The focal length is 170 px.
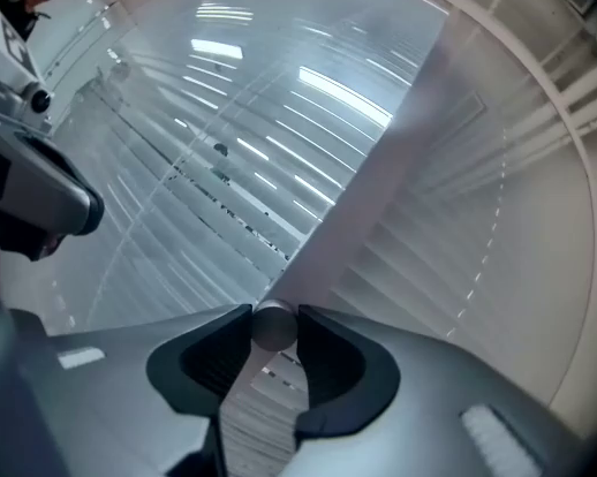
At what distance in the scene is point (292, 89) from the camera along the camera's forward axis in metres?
0.158

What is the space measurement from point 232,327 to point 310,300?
0.062m

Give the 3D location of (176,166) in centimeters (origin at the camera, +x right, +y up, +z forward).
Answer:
(-13.2, 7.8, 15.2)

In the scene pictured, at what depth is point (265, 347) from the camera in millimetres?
114

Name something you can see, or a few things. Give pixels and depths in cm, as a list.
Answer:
- rod (276, 328): 11.3 cm

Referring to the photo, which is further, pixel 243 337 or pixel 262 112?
pixel 262 112

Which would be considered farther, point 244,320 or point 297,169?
point 297,169

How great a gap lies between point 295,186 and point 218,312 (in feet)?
0.388

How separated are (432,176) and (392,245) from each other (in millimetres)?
87

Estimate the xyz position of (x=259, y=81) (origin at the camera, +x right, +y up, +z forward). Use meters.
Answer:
(-0.041, 0.189, 0.158)

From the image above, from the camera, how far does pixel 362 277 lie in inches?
5.78

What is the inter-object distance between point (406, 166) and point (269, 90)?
0.168 meters

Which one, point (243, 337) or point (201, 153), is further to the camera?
point (201, 153)

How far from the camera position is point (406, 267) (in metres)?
0.148

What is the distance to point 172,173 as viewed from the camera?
15.2 centimetres

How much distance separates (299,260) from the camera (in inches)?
5.08

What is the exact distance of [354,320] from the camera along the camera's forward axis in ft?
0.288

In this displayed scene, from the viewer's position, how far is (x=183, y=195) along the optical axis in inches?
6.01
